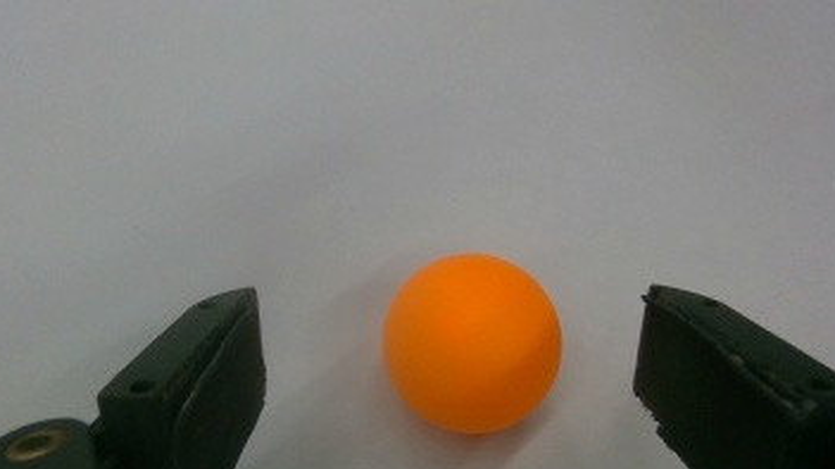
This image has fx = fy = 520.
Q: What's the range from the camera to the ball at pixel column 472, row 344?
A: about 101mm
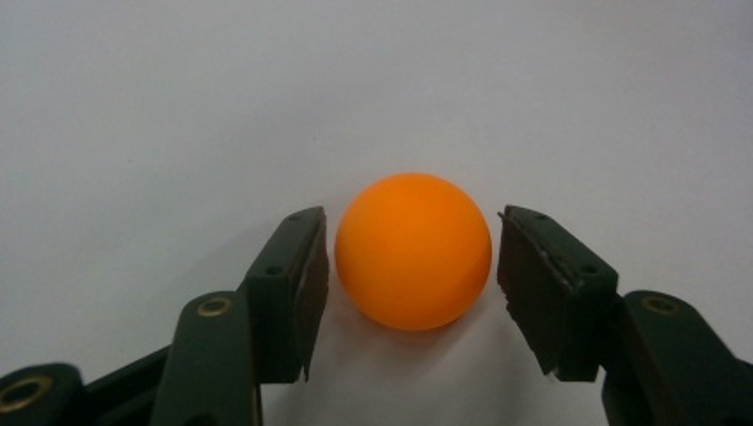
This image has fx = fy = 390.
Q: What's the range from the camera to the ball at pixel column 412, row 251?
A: about 72mm
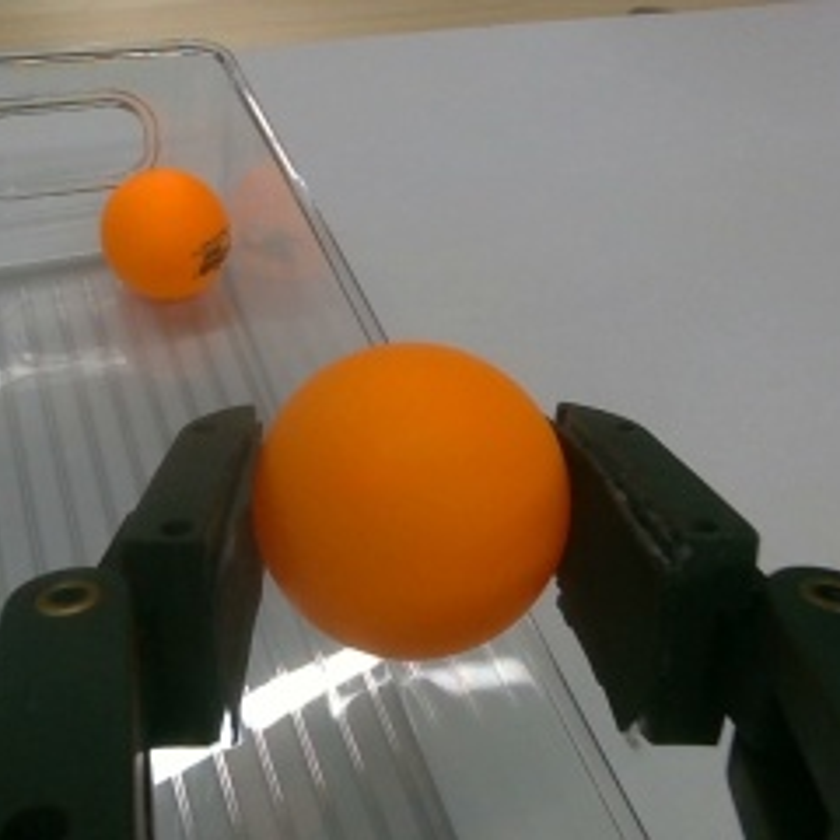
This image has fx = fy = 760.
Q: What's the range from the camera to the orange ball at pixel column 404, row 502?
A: about 71mm
